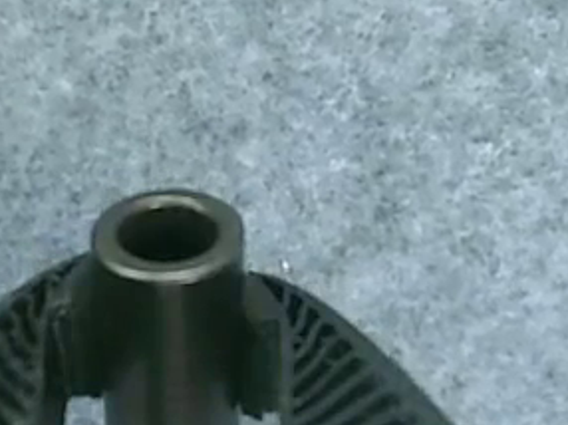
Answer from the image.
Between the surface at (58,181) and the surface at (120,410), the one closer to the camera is the surface at (120,410).
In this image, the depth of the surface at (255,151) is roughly 5.5 inches.
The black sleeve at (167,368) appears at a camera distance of 4.4 inches.
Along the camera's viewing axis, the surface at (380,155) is 5.5 inches out.
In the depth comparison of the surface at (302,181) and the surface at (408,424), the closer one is the surface at (408,424).
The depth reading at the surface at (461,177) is 5.5 inches.
